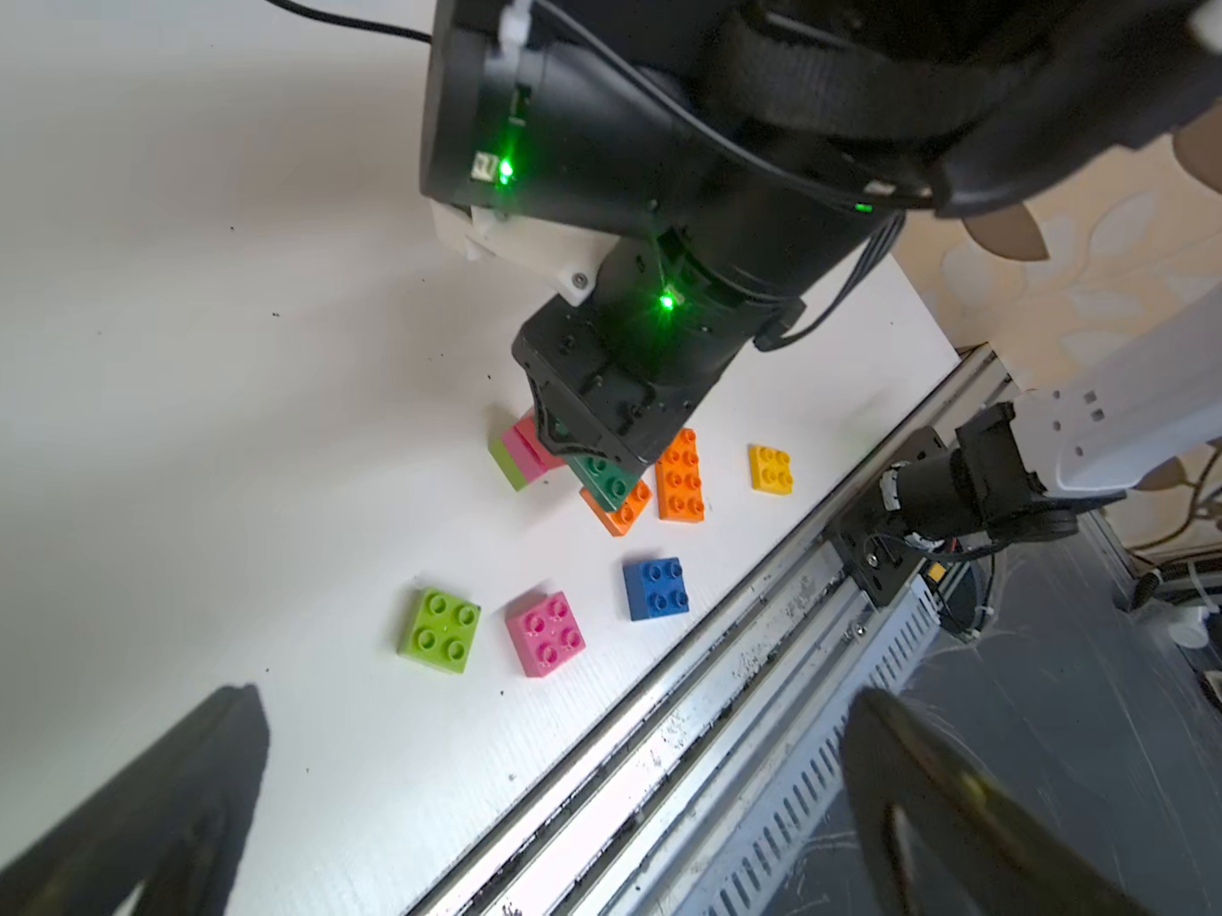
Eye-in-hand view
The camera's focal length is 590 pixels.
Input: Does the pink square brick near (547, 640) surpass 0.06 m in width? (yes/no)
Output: No.
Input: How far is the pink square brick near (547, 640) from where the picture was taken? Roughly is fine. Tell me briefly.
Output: Approximately 0.32 m.
